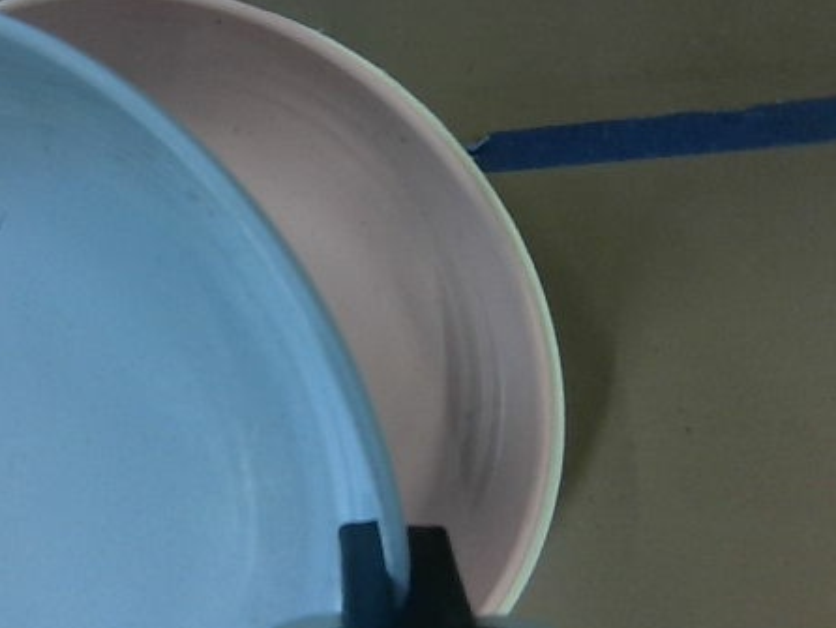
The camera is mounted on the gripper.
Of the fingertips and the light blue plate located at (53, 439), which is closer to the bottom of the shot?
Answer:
The fingertips.
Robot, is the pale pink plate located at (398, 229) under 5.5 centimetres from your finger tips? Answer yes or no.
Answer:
No.
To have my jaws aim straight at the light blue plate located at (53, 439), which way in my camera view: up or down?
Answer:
Up.
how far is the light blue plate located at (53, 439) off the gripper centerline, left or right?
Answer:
Left 7.2 centimetres.
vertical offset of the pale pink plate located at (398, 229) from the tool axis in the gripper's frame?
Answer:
Up 6.0 centimetres.
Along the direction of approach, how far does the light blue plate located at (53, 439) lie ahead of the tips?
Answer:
3.2 centimetres.
